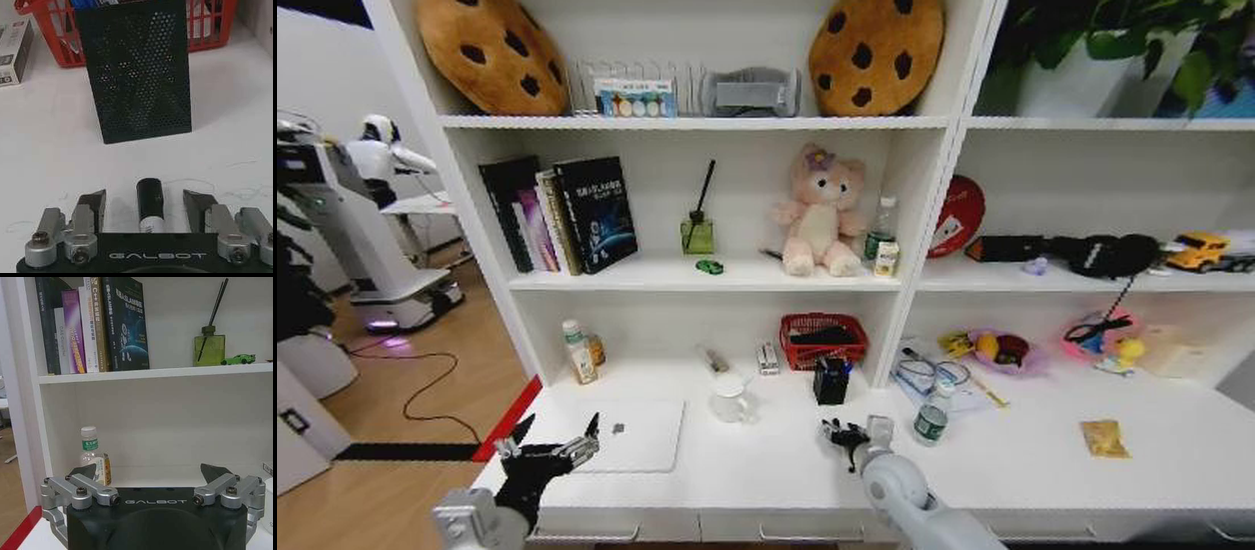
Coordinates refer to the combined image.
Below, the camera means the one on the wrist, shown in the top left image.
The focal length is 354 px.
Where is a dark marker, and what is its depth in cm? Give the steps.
Pixel: (150, 205)
Edges: (138, 206), (163, 204)
Size in pixels = √((163 − 138)² + (206 − 204)²) = 25 px
Physical size ≈ 1.4 cm
Depth = focal length × physical size ÷ size in pixels = 354 × 1.4 ÷ 25 = 19.8 cm
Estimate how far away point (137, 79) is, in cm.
23.9
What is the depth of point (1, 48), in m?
0.395
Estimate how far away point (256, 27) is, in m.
0.376
